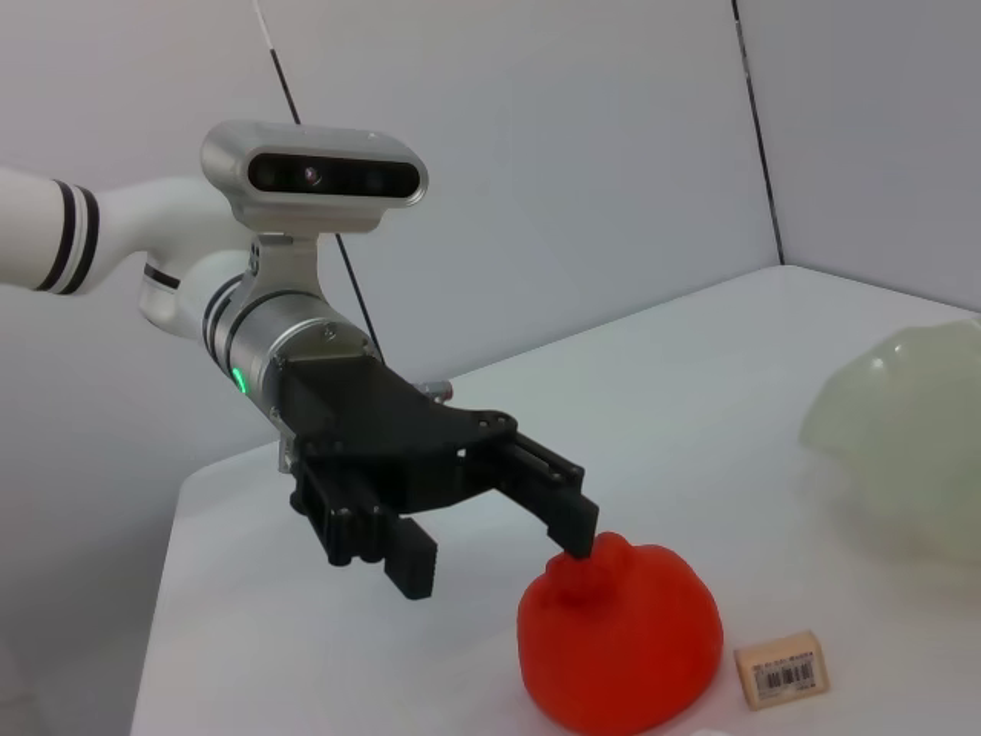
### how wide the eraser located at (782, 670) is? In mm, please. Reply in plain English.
roughly 32 mm

